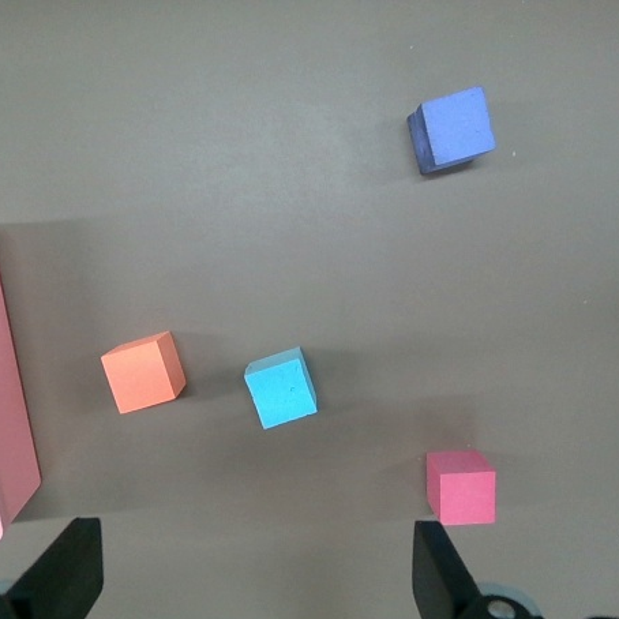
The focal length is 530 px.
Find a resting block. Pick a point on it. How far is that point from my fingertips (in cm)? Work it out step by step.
Where the fingertips would meet: pixel (260, 532), depth ≈ 16.4 cm
Resting block: pixel (450, 130), depth ≈ 48.4 cm
Ahead = object depth - fingertip depth = 48.4 - 16.4 = 32.0 cm
Right of the fingertips ≈ 15.5 cm
Down from the fingertips ≈ -24.9 cm
Total distance = sqrt(ahead^2 + right^2 + down^2) = sqrt(32.0^2 + 15.5^2 + (-24.9)^2) = 43.4 cm
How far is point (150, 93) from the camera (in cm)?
53.4
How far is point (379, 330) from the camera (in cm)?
57.7
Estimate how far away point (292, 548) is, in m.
0.622
